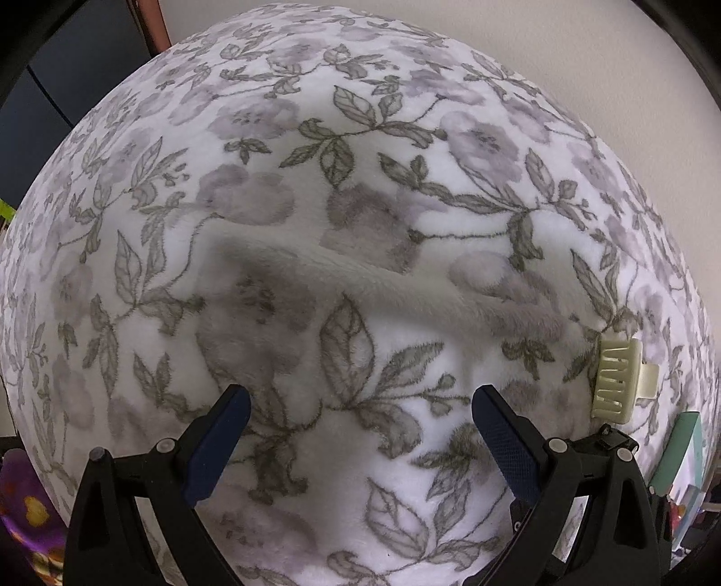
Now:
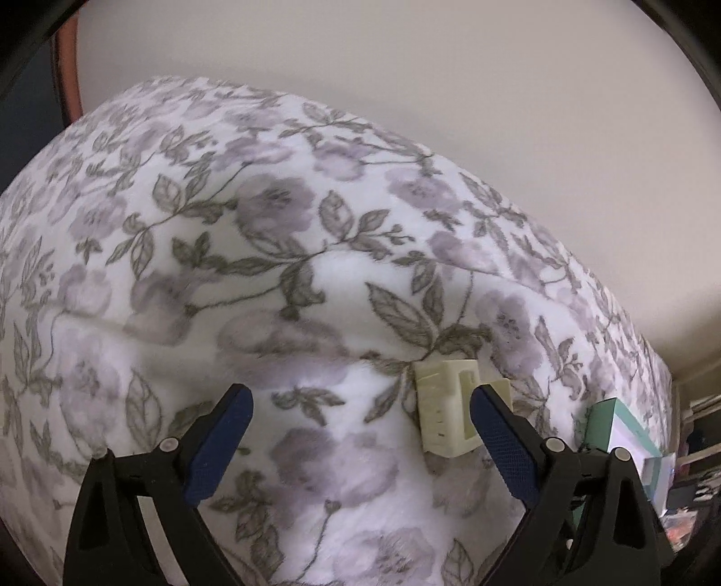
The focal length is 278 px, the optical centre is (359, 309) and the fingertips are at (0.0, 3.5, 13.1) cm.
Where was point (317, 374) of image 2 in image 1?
[546, 329]
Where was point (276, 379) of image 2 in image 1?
[514, 327]
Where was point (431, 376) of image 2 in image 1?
[615, 349]
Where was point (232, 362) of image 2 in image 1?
[480, 302]
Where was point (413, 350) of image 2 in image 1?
[599, 322]
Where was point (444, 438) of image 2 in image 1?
[621, 406]
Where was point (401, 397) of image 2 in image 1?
[590, 363]
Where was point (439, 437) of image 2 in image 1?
[615, 404]
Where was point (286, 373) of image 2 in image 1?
[523, 323]
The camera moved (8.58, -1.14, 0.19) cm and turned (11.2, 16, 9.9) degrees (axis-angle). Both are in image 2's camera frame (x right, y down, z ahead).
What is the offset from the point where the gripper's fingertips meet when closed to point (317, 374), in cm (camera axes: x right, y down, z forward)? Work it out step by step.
Same point in image 1: (546, 329)
Lens distortion: too large to triangulate
Estimated depth ≈ 14.1 cm
Right of the camera = (x − centre x) × depth ÷ focal length = (317 − 359) × 14.1 ÷ 278 = -2.1 cm
Down from the camera = (y − centre y) × depth ÷ focal length = (374 − 309) × 14.1 ÷ 278 = 3.3 cm
From the fingertips = (right, down, depth) − fingertips = (-2.1, 3.3, 14.1) − (0.0, 3.5, 13.1) = (-2.1, -0.2, 1.0) cm
Would the fingertips close on that exact spot? maybe
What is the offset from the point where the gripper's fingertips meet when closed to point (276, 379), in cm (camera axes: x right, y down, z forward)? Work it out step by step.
Same point in image 1: (514, 327)
Lens distortion: too large to triangulate
Estimated depth ≈ 13.6 cm
Right of the camera ≈ -4.3 cm
Down from the camera ≈ 3.6 cm
From the fingertips = (right, down, depth) − fingertips = (-4.3, 3.6, 13.6) − (0.0, 3.5, 13.1) = (-4.3, 0.1, 0.5) cm
Would the fingertips close on that exact spot? maybe
